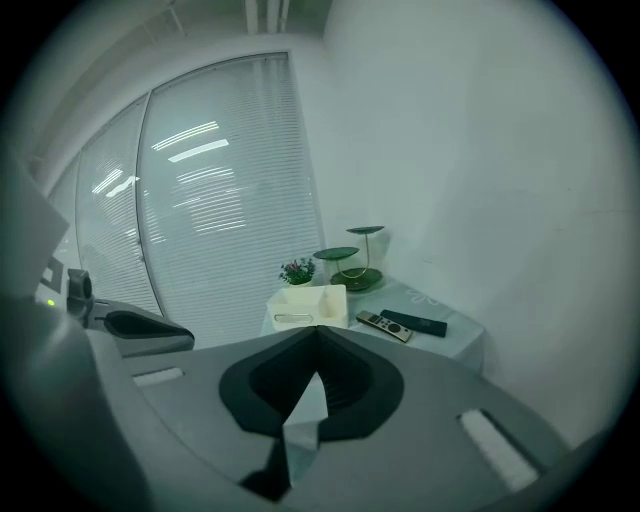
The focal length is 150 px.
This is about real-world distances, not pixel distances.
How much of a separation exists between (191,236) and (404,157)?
1.058 meters

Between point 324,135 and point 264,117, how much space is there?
0.353 metres

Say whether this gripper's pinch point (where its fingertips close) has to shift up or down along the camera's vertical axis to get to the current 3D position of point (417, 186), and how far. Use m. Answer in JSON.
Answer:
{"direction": "up", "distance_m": 0.289}

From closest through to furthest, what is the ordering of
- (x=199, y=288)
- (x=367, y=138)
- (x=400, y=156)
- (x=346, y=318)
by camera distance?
(x=346, y=318)
(x=400, y=156)
(x=367, y=138)
(x=199, y=288)

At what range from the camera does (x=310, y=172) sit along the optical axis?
726mm

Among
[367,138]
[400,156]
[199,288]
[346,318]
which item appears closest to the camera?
[346,318]

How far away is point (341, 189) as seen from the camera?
75.1cm

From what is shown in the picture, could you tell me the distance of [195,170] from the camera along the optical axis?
619 millimetres

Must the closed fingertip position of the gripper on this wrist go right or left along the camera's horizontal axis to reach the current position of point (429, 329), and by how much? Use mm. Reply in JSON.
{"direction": "right", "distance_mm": 300}

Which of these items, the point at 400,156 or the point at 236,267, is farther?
the point at 236,267

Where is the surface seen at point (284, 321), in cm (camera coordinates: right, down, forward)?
(-11.0, 21.6, 45.2)

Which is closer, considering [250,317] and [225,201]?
[225,201]

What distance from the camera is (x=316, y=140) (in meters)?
0.693

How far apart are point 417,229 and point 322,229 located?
17.25 inches

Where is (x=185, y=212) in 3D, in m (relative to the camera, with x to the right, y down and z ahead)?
(-0.718, -0.223, 0.644)

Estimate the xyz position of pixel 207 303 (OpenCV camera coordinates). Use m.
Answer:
(-0.638, 0.285, 0.730)

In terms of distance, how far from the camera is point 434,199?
15.62 inches

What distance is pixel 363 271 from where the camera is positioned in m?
0.708

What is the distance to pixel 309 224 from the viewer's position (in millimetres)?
767

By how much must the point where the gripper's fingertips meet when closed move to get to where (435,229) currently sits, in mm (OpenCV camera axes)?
(387, -132, 312)

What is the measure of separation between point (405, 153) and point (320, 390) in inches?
29.60

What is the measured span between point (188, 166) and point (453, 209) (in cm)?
118.7

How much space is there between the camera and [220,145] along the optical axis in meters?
0.623

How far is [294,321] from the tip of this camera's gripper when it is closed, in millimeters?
378

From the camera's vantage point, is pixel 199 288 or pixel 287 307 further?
pixel 199 288

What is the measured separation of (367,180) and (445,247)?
542 millimetres

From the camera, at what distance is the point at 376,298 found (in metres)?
0.567
